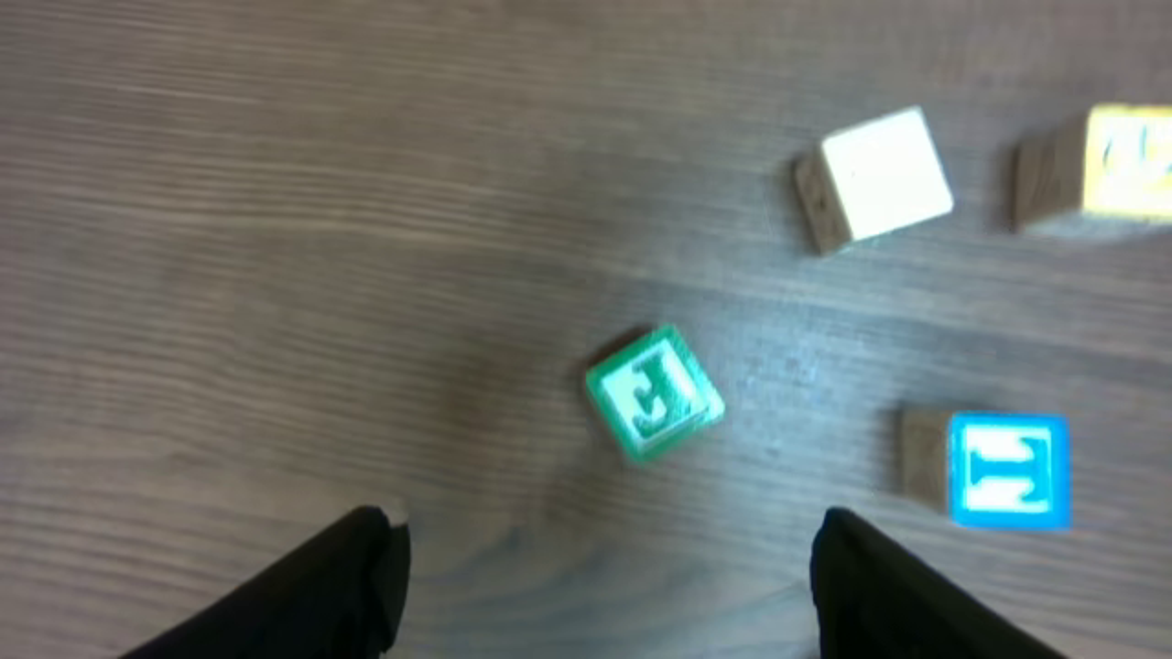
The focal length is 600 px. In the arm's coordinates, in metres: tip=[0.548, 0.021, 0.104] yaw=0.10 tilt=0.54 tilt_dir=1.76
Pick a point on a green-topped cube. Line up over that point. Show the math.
Green-topped cube: at (656, 399)
Going straight down, the gripper lands at: (602, 458)
Offset right in the picture ≈ 0.016 m
Offset up in the picture ≈ 0.020 m
Picture right, in the arm's axes = (cos(yaw), sin(yaw)) = (cos(0.10), sin(0.10)) = (0.995, 0.100)
Picture up, in the arm's axes = (-sin(yaw), cos(yaw)) = (-0.100, 0.995)
Move = offset right × picture right + offset up × picture up = 0.016 × (0.995, 0.100) + 0.020 × (-0.100, 0.995) = (0.014, 0.022) m
New position = tip + move = (0.548, 0.021) + (0.014, 0.022) = (0.562, 0.043) m
Length of the move = √(0.014² + 0.022²) = 0.026 m
Lined up before the move (within 0.02 m)? 0.026 ≥ 0.02, so no
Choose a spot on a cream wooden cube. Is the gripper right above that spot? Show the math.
Cream wooden cube: at (872, 183)
Going straight down, the gripper lands at: (602, 458)
Offset right in the picture ≈ 0.078 m
Offset up in the picture ≈ 0.083 m
Picture right, in the arm's axes = (cos(yaw), sin(yaw)) = (cos(0.10), sin(0.10)) = (0.995, 0.100)
Picture up, in the arm's axes = (-sin(yaw), cos(yaw)) = (-0.100, 0.995)
Move = offset right × picture right + offset up × picture up = 0.078 × (0.995, 0.100) + 0.083 × (-0.100, 0.995) = (0.069, 0.090) m
New position = tip + move = (0.548, 0.021) + (0.069, 0.090) = (0.617, 0.111) m
Length of the move = √(0.069² + 0.090²) = 0.113 m
Lined up (within 0.02 m)? 0.113 ≥ 0.02, so no
